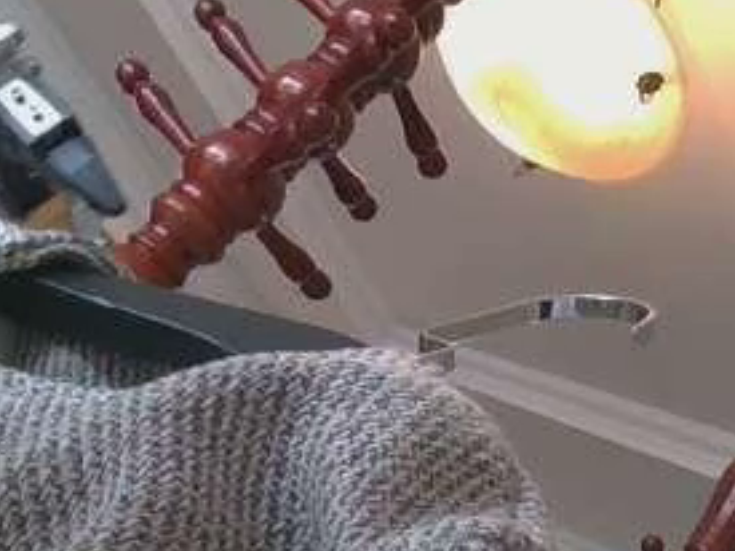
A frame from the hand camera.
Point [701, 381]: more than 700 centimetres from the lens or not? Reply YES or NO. NO
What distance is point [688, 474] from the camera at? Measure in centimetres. 334.8 centimetres or so.
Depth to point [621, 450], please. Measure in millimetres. About 3545 millimetres.
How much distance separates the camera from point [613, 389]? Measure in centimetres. I'd estimate 360.6 centimetres.
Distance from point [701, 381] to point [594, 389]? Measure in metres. Somewhere around 0.578 metres.
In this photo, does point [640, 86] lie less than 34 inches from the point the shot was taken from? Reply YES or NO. NO
